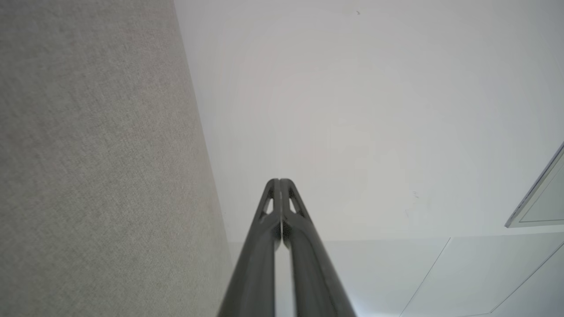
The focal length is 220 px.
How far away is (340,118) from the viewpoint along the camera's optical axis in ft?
1.929

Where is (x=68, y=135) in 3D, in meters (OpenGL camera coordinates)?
(-0.146, 0.010, -0.144)

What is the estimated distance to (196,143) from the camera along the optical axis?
0.366m

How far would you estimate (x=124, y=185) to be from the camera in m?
0.193

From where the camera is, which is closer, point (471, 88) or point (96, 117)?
point (96, 117)

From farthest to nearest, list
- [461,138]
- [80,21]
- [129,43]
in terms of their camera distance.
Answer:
[461,138] > [129,43] > [80,21]

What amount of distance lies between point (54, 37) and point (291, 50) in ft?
1.450

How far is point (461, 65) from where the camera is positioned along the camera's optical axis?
46.5 cm

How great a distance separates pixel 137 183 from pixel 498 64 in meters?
0.702

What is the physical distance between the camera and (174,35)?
12.19 inches

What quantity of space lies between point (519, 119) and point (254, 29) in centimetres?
68.6

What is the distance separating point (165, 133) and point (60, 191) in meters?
0.134

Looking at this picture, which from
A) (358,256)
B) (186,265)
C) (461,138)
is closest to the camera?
(186,265)

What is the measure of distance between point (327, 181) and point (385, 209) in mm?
235

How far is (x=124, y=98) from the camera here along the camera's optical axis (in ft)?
0.650

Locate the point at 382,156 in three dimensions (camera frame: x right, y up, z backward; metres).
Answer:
(0.296, -0.019, -0.631)

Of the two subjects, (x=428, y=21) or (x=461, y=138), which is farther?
(x=461, y=138)

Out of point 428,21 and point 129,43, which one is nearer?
point 129,43

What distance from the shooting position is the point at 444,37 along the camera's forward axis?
0.442 meters

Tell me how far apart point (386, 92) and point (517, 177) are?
49.9 centimetres

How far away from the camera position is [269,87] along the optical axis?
1.832 ft

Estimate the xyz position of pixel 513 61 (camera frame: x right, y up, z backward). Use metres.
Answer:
(0.513, 0.195, -0.450)

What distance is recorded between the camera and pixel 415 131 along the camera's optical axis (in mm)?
573
